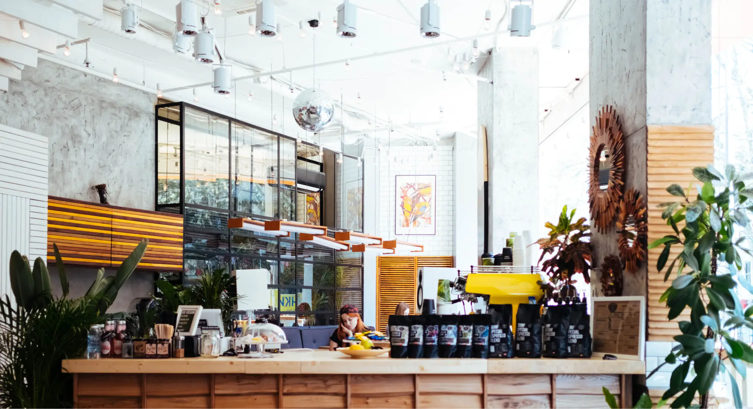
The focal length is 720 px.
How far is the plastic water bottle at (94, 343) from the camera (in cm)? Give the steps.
Edge pixels: (96, 324), (92, 358)
True size ≈ 20.0 cm
Apparent size = √((96 − 92)² + (358 − 324)²) = 34 px
Distance from the camera = focal length × true size / apparent size = 720 × 20.0 / 34 = 423.5 cm
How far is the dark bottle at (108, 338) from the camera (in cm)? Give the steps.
Edge pixels: (109, 320), (105, 357)
True size ≈ 21.6 cm
Apparent size = √((109 − 105)² + (357 − 320)²) = 37 px
Distance from the camera = focal length × true size / apparent size = 720 × 21.6 / 37 = 420.3 cm
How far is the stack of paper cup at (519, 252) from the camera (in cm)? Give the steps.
Edge pixels: (518, 235), (519, 266)
True size ≈ 22.8 cm
Apparent size = √((519 − 518)² + (266 − 235)²) = 31 px
Distance from the camera = focal length × true size / apparent size = 720 × 22.8 / 31 = 529.5 cm
